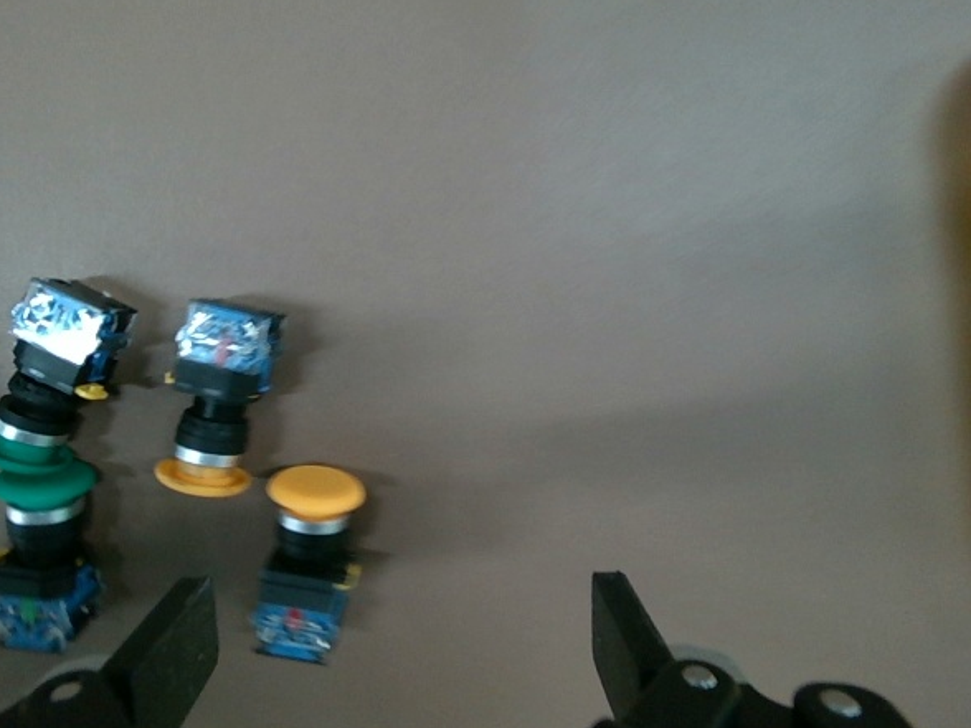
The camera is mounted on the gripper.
does the yellow button near x=312, y=491 fall within 20 cm of gripper tips
Yes or no? Answer: yes
